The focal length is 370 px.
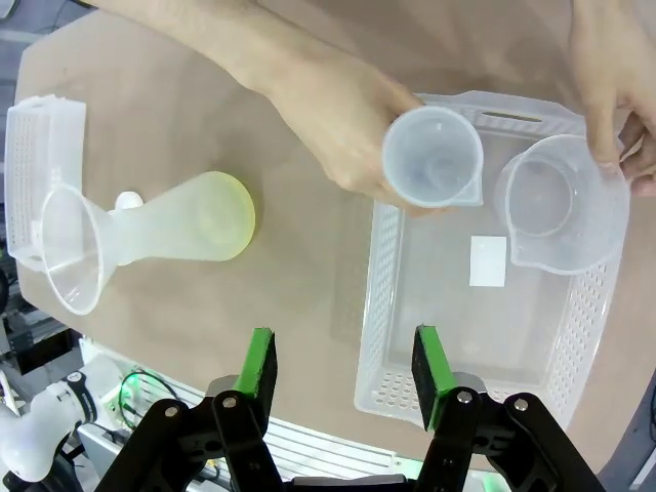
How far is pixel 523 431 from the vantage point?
90mm

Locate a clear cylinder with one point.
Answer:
[433, 156]

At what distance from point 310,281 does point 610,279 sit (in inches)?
11.95

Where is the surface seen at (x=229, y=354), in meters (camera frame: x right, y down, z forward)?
(-0.135, 0.136, 0.474)

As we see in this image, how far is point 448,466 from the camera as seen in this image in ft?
0.27

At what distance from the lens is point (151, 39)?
42.0 centimetres

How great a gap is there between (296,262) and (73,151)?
41.5 centimetres

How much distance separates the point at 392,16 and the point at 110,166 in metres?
0.44

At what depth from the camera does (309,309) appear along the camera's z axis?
42.0 cm

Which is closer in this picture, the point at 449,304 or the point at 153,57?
the point at 449,304

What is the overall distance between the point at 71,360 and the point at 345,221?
267.5 centimetres

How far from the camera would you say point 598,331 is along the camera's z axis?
0.26 metres

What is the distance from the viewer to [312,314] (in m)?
0.42

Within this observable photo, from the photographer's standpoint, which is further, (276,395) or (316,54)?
(276,395)

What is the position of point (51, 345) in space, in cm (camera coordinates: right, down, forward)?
(-178.1, 59.9, 186.3)

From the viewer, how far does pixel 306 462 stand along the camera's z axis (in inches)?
25.53

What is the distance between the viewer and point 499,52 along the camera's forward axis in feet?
0.98

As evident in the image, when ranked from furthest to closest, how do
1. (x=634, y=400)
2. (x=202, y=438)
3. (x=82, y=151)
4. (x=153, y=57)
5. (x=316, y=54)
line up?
(x=82, y=151)
(x=153, y=57)
(x=634, y=400)
(x=316, y=54)
(x=202, y=438)
